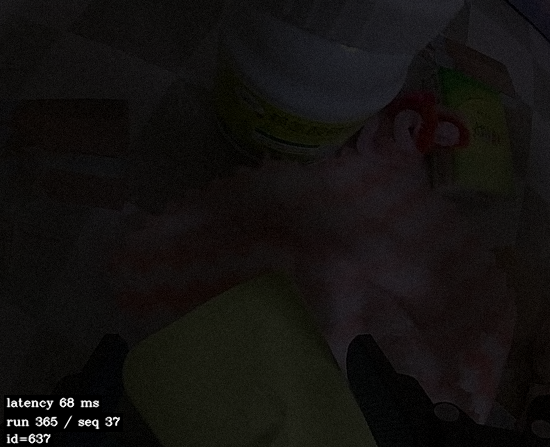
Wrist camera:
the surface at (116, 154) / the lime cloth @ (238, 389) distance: 4.1 inches
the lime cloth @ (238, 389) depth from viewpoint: 4.1 inches
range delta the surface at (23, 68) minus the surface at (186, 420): 1.8 inches
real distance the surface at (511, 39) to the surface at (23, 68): 12.9 inches
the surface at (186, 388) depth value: 3.7 inches
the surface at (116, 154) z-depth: 5.5 inches
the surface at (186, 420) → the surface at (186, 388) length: 0.4 inches
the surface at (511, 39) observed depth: 8.5 inches
